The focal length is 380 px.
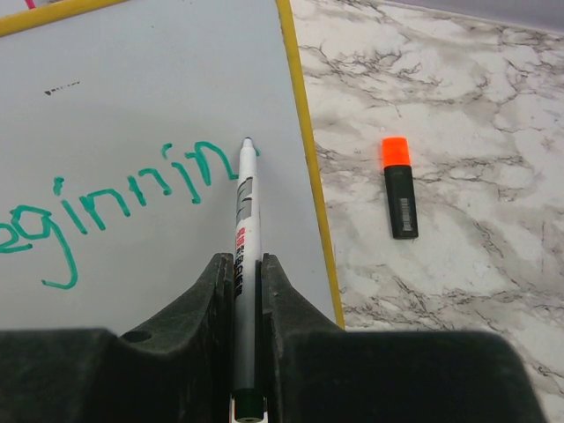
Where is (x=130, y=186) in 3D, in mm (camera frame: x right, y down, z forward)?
(-75, -12, 187)

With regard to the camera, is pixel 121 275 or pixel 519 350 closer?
pixel 121 275

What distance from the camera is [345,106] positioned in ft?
1.404

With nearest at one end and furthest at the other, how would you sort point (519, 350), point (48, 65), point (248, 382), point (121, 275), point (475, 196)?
point (248, 382), point (48, 65), point (121, 275), point (519, 350), point (475, 196)

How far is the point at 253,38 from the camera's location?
0.170 meters

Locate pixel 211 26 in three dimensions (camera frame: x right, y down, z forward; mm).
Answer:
(-30, -79, 163)

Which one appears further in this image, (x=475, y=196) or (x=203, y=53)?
(x=475, y=196)

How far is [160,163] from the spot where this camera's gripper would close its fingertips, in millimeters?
74

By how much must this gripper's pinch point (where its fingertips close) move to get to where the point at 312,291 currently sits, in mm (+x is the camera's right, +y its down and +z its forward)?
(32, 34, 112)

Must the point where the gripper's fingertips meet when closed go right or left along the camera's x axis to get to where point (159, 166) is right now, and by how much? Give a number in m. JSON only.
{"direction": "left", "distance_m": 0.048}

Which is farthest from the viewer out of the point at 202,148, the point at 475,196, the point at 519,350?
the point at 475,196

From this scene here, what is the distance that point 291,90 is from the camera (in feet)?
0.610

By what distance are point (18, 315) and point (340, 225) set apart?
10.73 inches

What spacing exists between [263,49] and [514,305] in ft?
1.097

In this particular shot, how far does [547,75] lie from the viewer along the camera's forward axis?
0.461 metres

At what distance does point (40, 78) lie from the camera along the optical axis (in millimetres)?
153

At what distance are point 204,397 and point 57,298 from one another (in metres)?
0.171

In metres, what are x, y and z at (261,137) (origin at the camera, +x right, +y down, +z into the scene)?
(-0.011, -0.037, 0.194)

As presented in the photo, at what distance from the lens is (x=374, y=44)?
0.462 metres

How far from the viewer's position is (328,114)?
0.423m

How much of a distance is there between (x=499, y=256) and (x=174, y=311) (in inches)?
14.75

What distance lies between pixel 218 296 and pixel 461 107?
0.424m

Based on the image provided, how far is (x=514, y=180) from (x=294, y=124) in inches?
12.54

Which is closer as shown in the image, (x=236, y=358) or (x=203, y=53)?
(x=236, y=358)

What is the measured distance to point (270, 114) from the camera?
18.9 cm

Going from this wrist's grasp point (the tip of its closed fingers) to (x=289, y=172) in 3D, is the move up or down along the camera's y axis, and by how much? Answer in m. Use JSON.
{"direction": "up", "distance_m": 0.041}

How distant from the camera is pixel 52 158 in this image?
0.169 m
